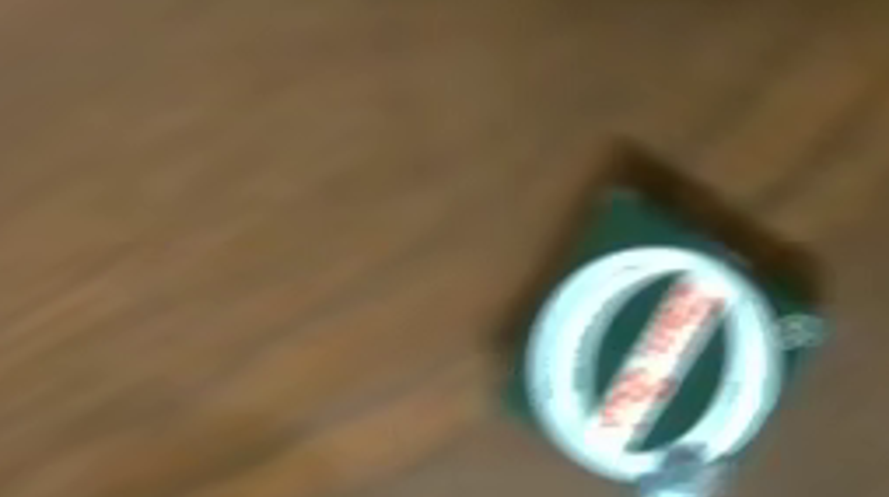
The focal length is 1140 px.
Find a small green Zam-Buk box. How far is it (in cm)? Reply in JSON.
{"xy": [663, 337], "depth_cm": 27.6}
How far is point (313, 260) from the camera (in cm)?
30.8
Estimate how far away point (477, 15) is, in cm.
30.2
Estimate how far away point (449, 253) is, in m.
0.305
